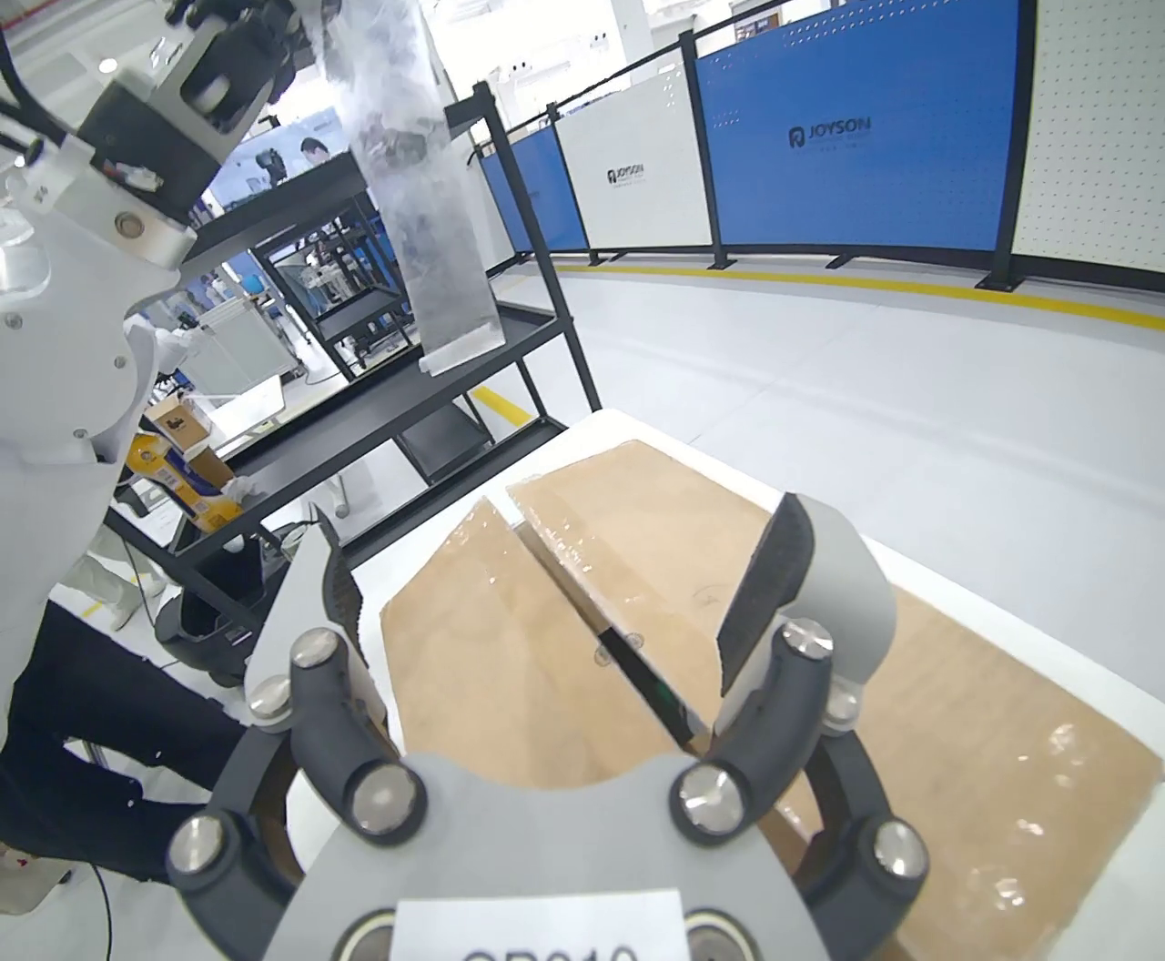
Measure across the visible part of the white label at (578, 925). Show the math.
Actual size ≈ 3.6 cm
Opposite edges: (394, 925), (683, 925)
Size in pixels = 683 − 394 = 289 px
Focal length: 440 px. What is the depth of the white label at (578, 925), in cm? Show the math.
Depth = focal length × actual size / size in pixels = 440 × 3.6 / 289 = 5.5 cm
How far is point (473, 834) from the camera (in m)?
0.061
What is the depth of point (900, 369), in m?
1.434
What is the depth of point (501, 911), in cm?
5.5
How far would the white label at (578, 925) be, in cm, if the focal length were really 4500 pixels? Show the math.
Depth = focal length × actual size / size in pixels = 4500 × 3.6 / 289 = 56.1 cm
